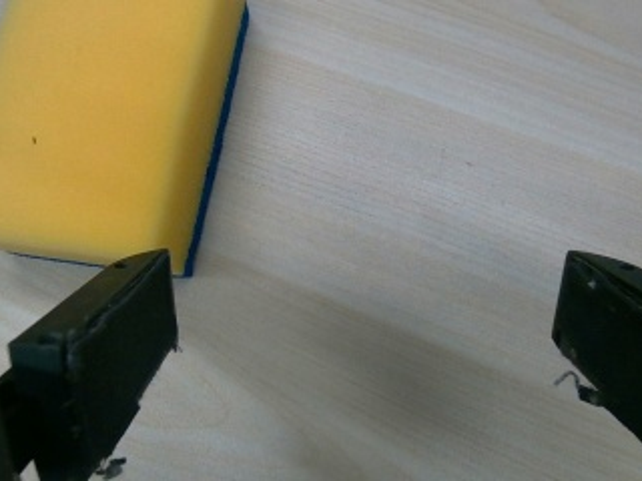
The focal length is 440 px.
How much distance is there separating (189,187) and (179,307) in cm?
4.3

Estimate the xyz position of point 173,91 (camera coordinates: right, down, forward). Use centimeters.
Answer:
(-4.4, -4.5, 13.1)

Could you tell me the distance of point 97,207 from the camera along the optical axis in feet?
0.404

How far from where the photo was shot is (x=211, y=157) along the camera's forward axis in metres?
0.158

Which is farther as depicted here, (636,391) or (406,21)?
(406,21)

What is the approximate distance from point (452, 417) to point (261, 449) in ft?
0.199

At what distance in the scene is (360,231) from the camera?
0.499 feet

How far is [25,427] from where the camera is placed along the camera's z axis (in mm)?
60

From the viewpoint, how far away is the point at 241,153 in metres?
0.162

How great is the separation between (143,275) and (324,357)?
0.077 meters

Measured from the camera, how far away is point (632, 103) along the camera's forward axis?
0.517 feet

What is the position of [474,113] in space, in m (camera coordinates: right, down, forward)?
(0.057, -0.047, 0.160)

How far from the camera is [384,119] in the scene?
162mm

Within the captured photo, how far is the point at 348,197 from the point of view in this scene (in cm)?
15.5

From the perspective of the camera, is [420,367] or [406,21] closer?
[420,367]

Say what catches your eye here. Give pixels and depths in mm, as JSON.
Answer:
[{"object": "sponge", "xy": [89, 121], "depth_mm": 129}]

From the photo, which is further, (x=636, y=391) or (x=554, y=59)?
(x=554, y=59)

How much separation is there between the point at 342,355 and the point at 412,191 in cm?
6.2
